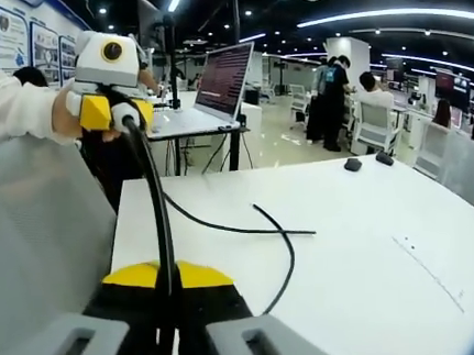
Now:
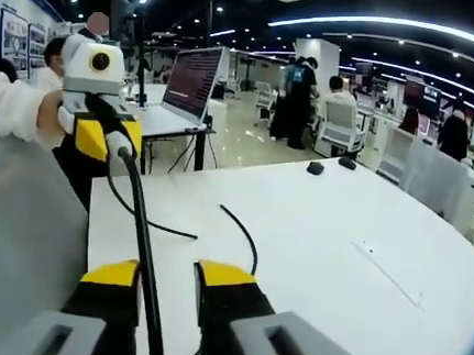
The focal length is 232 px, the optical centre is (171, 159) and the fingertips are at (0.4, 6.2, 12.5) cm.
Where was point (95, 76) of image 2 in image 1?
[107, 66]
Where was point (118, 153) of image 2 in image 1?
[122, 121]
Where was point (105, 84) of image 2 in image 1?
[118, 74]
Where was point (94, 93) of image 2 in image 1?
[106, 85]
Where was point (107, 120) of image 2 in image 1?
[115, 98]
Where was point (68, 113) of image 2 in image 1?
[75, 95]
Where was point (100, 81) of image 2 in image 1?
[113, 72]
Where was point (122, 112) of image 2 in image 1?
[134, 96]
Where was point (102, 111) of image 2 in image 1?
[113, 94]
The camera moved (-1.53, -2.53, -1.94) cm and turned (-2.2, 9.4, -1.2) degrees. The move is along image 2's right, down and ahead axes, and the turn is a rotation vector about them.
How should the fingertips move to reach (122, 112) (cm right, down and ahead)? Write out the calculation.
Same point in image 1: (134, 96)
Lens distortion: small
Corrected for the turn = (134, 96) rotated by (2.2, -9.4, 1.2) degrees = (94, 82)
Parallax in y = 82 − 112 = -30 px
Pixels from centre = 82 − 159 = -77 px
Depth = (focal length × move down − pixels from centre × move ahead) / parallax = (232 × (-2.53) − (-77) × (-1.94)) / (-30) = (-586.96 − 149.38) / (-30) = -736.34 / (-30) = 24.5 cm
Right of the camera ≈ -5.4 cm
Down from the camera ≈ -5.1 cm
From the fingertips = (right, down, depth) − fingertips = (-5.4, -5.1, 24.5) − (0.4, 6.2, 12.5) = (-5.8, -11.3, 12.0) cm
Would closing now pinch that exact spot? no
